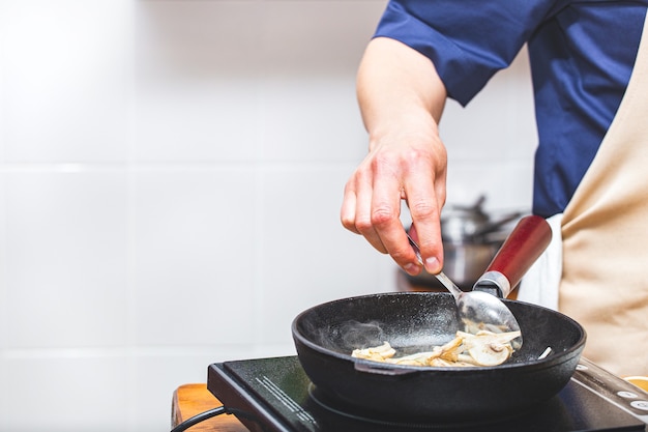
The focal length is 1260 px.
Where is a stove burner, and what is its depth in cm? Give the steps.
Pixel: (389, 420)
Endpoints: (311, 399), (520, 415)
Apparent span = √((520 - 311)² + (415 - 399)²) = 210 px
Physical span ≈ 17.9 cm
Distance from the camera = focal length × physical span / apparent span = 1260 × 17.9 / 210 = 107.4 cm
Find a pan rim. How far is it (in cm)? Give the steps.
Pixel: (463, 370)
Endpoints: (291, 328), (581, 351)
Apparent span = √((581 - 291)² + (351 - 328)²) = 291 px
Physical span ≈ 23.8 cm
Distance from the camera = focal length × physical span / apparent span = 1260 × 23.8 / 291 = 103.1 cm
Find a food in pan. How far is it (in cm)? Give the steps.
Pixel: (450, 351)
Endpoints: (353, 355), (512, 347)
Apparent span = √((512 - 353)² + (355 - 347)²) = 159 px
Physical span ≈ 14.8 cm
Distance from the camera = focal length × physical span / apparent span = 1260 × 14.8 / 159 = 117.3 cm
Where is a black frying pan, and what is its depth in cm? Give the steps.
Pixel: (431, 382)
Endpoints: (296, 347), (573, 368)
Apparent span = √((573 - 296)² + (368 - 347)²) = 278 px
Physical span ≈ 23.2 cm
Distance from the camera = focal length × physical span / apparent span = 1260 × 23.2 / 278 = 105.2 cm
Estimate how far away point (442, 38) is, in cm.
155.4
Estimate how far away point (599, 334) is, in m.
1.45
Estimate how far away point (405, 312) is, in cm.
125.4
